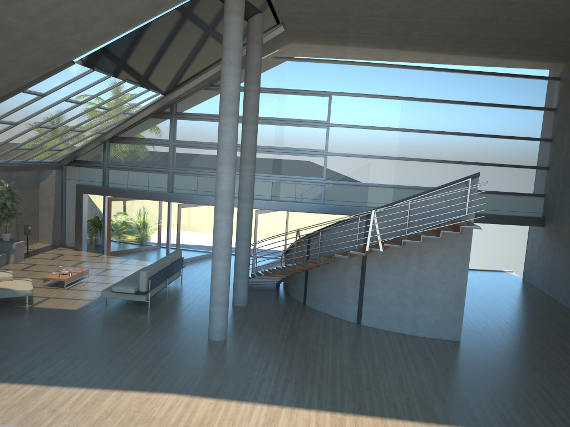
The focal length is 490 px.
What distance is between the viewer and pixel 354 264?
1127 cm

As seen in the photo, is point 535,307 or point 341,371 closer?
point 341,371

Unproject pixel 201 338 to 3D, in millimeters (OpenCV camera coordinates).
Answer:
(-1659, 2492, 9844)

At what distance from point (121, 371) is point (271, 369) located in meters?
2.51

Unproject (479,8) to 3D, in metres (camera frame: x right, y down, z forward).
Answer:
(4.17, -4.40, 10.58)

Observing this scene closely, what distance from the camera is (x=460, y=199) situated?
33.7ft

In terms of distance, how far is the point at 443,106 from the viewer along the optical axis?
50.8 feet

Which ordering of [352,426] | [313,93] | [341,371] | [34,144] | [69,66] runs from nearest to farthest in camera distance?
[352,426]
[341,371]
[69,66]
[34,144]
[313,93]

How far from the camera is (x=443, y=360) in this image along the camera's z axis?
31.2 feet

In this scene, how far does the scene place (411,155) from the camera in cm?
1560

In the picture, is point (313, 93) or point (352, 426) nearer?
point (352, 426)

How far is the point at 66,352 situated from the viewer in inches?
345

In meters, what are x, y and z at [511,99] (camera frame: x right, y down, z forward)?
(7.18, -3.60, 15.62)

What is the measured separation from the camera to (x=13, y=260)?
1460cm

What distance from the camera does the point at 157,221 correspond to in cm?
1802

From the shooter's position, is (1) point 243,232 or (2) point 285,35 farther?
(2) point 285,35

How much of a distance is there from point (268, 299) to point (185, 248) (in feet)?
14.9

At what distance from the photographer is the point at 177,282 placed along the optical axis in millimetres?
13833

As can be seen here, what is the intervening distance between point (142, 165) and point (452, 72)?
34.0ft

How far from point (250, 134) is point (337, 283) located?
160 inches

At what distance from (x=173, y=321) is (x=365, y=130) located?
8424mm

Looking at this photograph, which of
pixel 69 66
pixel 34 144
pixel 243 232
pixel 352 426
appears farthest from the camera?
pixel 34 144

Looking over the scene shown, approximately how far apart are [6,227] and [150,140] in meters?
5.06
